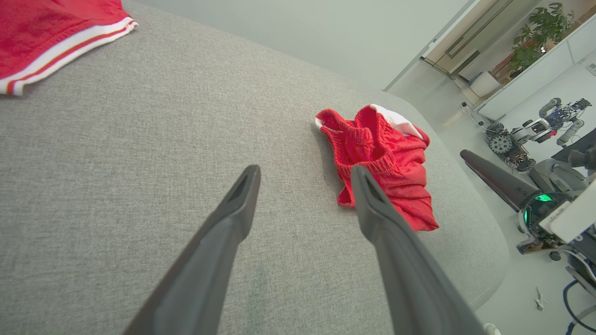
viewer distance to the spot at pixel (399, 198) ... 249 mm
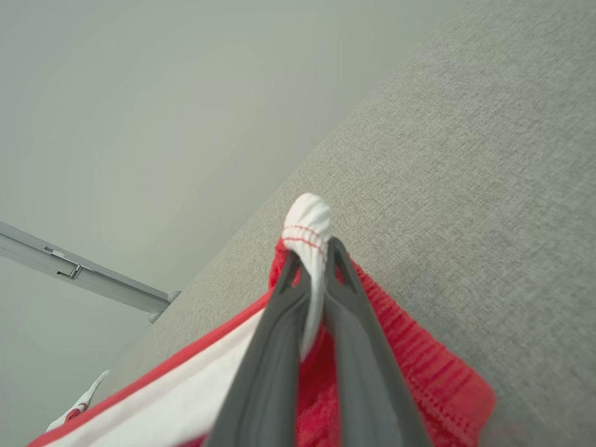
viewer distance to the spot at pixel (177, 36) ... 452 mm
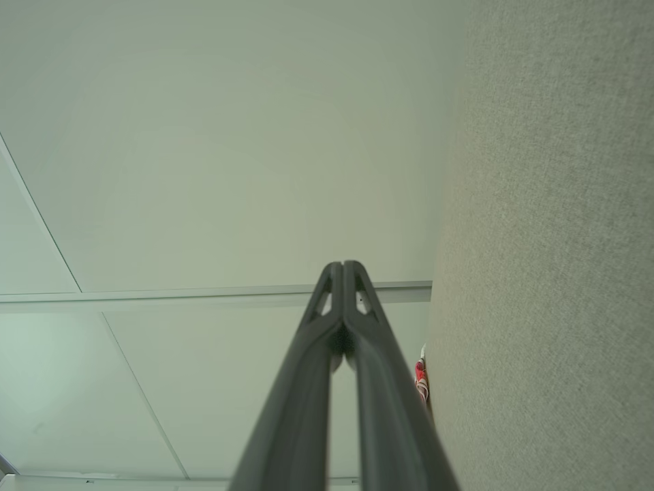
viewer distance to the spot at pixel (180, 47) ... 460 mm
